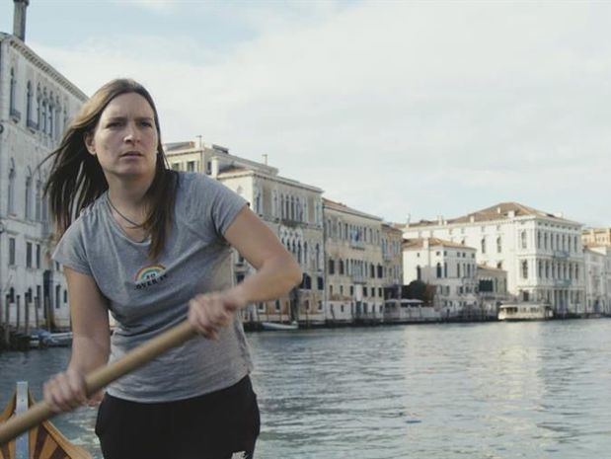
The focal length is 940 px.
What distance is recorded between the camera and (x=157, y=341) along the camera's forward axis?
1.54 metres

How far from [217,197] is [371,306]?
2057 inches

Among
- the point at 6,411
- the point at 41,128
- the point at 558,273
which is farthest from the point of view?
the point at 558,273

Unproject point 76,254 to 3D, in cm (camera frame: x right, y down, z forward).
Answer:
(-44, 5, 182)

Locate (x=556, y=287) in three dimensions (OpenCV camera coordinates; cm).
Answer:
(1950, 453, 7306)

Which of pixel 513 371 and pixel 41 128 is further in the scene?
pixel 41 128

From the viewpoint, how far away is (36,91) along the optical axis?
2741 cm

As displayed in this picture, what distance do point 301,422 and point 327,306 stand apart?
40505mm

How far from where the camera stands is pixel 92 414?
29.2 feet

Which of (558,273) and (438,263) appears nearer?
(438,263)

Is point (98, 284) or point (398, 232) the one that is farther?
point (398, 232)

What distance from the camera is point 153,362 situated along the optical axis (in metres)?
1.71

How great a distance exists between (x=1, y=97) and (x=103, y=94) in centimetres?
2442

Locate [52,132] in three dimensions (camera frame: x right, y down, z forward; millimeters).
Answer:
(-7919, -3032, 29438)

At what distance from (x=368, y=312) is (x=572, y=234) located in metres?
29.2

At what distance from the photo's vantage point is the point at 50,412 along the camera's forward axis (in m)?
1.62

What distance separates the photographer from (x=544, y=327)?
1759 inches

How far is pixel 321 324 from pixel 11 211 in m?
23.5

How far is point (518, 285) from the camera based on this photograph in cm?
7056

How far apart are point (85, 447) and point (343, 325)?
41.5m

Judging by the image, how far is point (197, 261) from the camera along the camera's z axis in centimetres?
174

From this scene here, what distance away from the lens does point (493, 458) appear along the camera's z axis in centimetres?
626

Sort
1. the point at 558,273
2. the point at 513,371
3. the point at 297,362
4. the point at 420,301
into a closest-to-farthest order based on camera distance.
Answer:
the point at 513,371 < the point at 297,362 < the point at 420,301 < the point at 558,273
